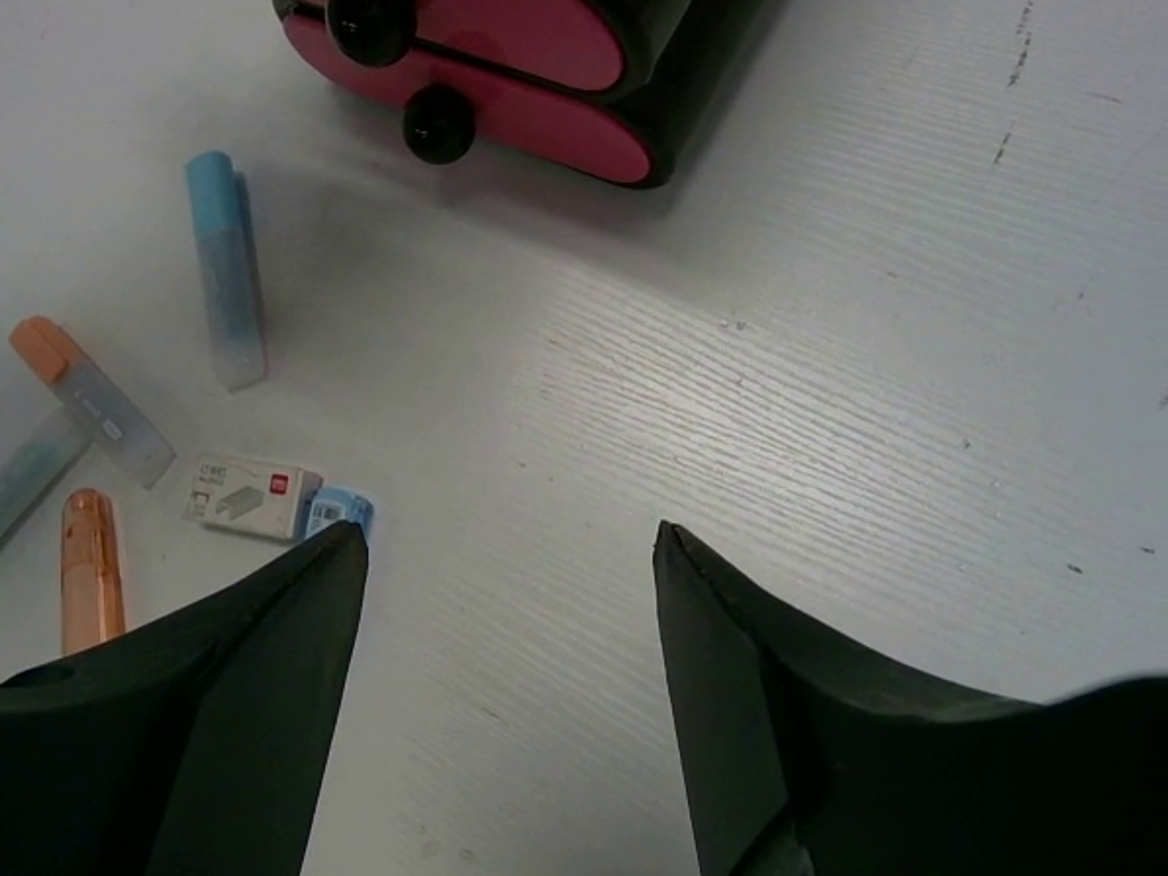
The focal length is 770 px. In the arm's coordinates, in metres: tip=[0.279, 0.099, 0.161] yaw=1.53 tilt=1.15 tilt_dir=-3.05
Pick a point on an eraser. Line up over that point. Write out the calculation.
Eraser: at (242, 494)
Where the gripper would land: (634, 594)
Gap right in the image ~ -0.165 m
Gap up in the image ~ 0.042 m
Image right, in the arm's axes = (cos(yaw), sin(yaw)) = (cos(1.53), sin(1.53)) = (0.041, 0.999)
Image up, in the arm's axes = (-sin(yaw), cos(yaw)) = (-0.999, 0.041)
Move = gap right * image right + gap up * image up = -0.165 * (0.041, 0.999) + 0.042 * (-0.999, 0.041) = (-0.049, -0.163) m
Target = tip + move = (0.279, 0.099) + (-0.049, -0.163) = (0.230, -0.064) m
Distance to move = sqrt((-0.049)**2 + (-0.163)**2) = 0.170 m
Lined up before the move (within 0.02 m)? 0.170 >= 0.02, so no
